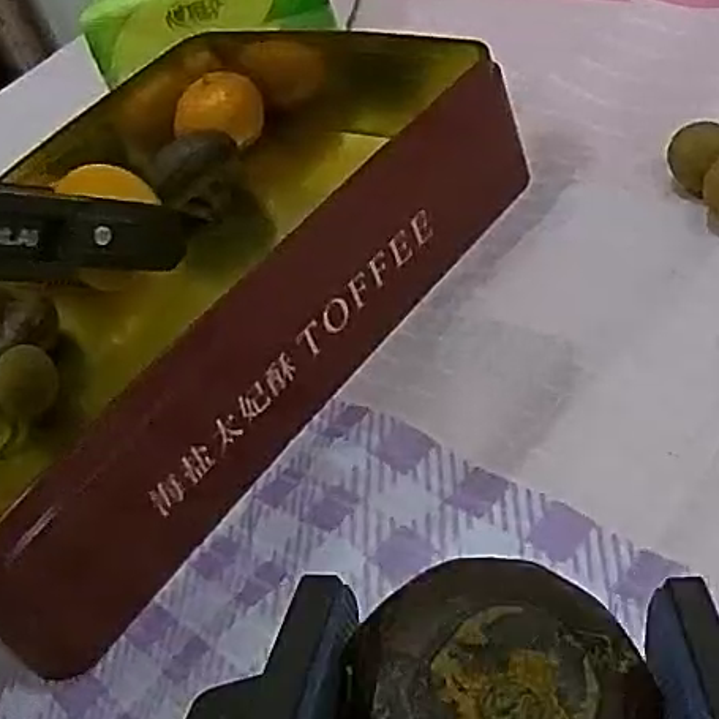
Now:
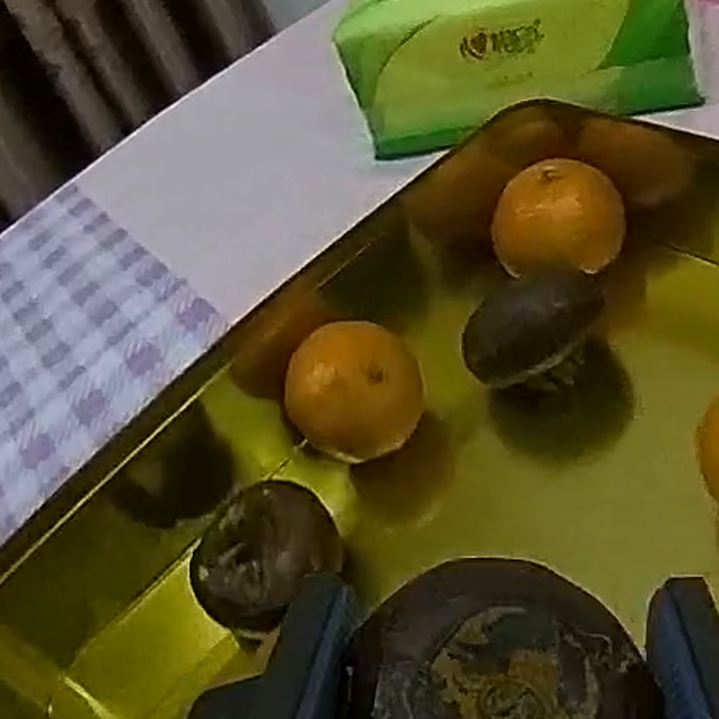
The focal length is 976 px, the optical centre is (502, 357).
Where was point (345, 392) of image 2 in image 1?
hidden
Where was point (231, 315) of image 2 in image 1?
hidden
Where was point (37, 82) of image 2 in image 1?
out of view
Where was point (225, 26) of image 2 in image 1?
hidden
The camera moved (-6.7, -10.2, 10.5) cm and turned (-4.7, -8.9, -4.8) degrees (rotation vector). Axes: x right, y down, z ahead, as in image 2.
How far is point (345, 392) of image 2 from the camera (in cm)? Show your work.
Same point in image 1: hidden, so can't triangulate
Depth ≈ 25.4 cm
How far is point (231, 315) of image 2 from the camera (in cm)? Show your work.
Same point in image 1: hidden, so can't triangulate
Depth ≈ 34.4 cm
